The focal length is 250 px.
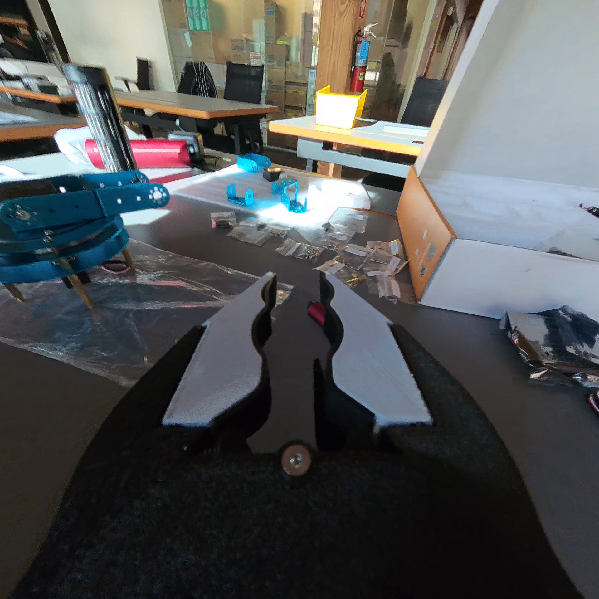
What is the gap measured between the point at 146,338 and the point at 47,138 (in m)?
1.19

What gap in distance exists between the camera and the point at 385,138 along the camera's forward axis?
1.14 metres

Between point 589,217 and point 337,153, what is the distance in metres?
1.08

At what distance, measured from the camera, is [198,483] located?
4.8cm

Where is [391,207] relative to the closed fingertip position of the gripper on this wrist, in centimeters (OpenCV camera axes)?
(19.0, -17.4, 36.6)

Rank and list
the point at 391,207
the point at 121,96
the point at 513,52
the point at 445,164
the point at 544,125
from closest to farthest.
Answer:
the point at 513,52
the point at 544,125
the point at 445,164
the point at 391,207
the point at 121,96

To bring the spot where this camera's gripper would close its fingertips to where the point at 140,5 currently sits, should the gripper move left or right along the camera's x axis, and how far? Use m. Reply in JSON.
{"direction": "left", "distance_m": 2.483}

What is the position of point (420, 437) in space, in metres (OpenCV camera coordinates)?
(0.029, 0.033, 0.059)

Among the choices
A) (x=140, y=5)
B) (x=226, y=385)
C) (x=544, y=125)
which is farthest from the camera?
(x=140, y=5)

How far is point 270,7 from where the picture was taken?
11.018ft

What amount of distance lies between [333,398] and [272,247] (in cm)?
31.6

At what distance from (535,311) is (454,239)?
0.13 m

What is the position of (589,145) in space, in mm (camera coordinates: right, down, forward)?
(417, -222, 361)

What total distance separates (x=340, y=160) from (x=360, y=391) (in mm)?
1386

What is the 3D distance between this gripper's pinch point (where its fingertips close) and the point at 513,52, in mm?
404

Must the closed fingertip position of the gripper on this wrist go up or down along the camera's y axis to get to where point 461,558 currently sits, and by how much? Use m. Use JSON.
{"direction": "down", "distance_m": 0.056}

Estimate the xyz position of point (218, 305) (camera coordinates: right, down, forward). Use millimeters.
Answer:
(-86, 7, 268)

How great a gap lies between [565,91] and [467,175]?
13.6cm

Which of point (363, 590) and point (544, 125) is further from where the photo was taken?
point (544, 125)

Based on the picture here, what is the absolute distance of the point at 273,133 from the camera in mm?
4147

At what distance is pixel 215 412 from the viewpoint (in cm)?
6.5

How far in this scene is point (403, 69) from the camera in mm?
4141

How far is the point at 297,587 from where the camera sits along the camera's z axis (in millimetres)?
37

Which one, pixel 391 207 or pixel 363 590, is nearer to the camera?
pixel 363 590

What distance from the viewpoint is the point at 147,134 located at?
2.16 metres

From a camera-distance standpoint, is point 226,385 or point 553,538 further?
point 553,538

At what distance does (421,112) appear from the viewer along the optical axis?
1.64 metres
